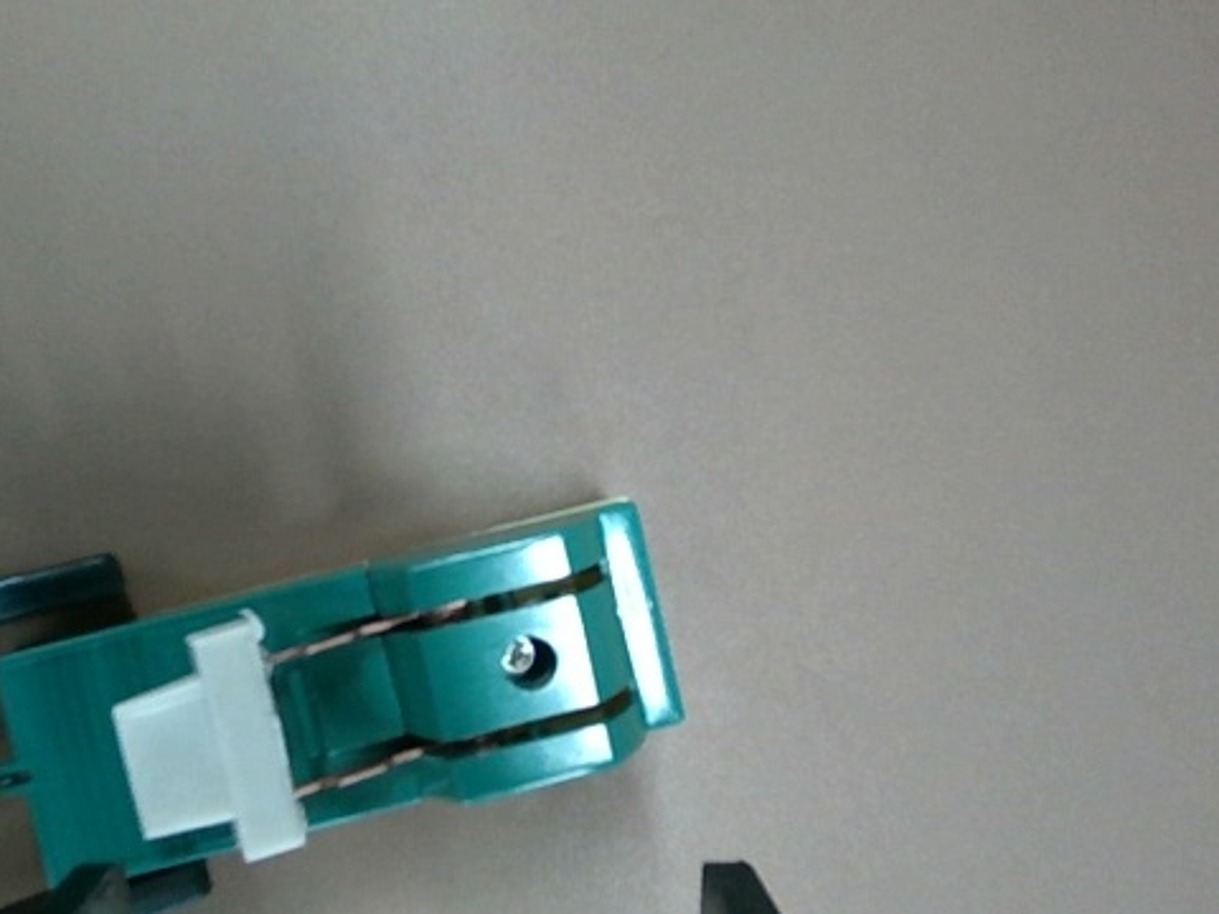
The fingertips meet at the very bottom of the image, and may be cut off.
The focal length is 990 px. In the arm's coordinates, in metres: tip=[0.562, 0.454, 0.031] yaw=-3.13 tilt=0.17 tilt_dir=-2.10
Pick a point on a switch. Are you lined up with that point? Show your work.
Switch: at (422, 694)
Spot straight below the gripper: (407, 835)
Error right in the picture: about 0.001 m
Error up in the picture: about 0.035 m
Picture right, in the arm's axes = (cos(yaw), sin(yaw)) = (cos(-3.13), sin(-3.13)) = (-1.000, -0.012)
Picture up, in the arm's axes = (-sin(yaw), cos(yaw)) = (0.012, -1.000)
Move = error right * picture right + error up * picture up = 0.001 * (-1.000, -0.012) + 0.035 * (0.012, -1.000) = (-0.001, -0.035) m
New position = tip + move = (0.562, 0.454) + (-0.001, -0.035) = (0.561, 0.419) m
Distance to move = sqrt((-0.001)^2 + (-0.035)^2) = 0.035 m
Lined up (within 0.02 m)? 0.035 >= 0.02, so no
